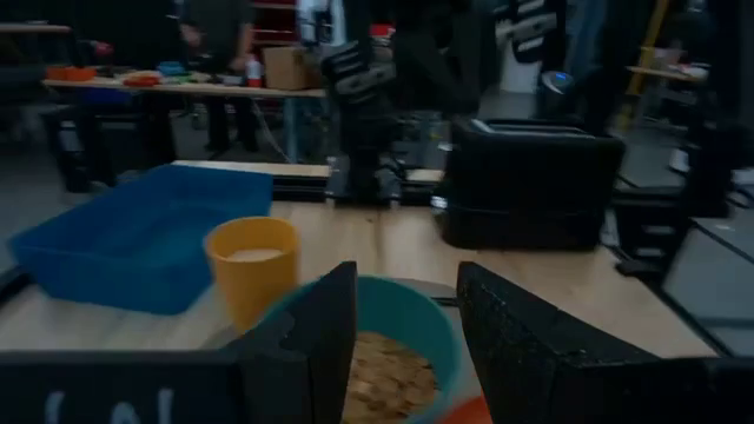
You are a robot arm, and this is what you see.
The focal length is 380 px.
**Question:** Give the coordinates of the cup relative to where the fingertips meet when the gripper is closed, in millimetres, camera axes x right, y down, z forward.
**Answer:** (-130, 7, 252)

